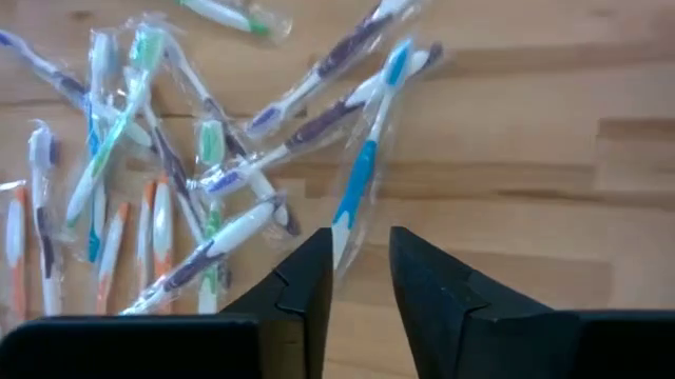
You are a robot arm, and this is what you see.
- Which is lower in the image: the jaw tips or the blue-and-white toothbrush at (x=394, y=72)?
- the jaw tips
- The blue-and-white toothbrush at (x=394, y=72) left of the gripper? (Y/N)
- N
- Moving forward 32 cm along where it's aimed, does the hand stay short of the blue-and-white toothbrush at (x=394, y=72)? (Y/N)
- N
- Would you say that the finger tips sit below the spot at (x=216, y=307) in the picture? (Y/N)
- N
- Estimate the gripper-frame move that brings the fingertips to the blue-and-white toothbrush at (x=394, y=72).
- 2.7 cm to the right / 4.7 cm up / 13.1 cm forward
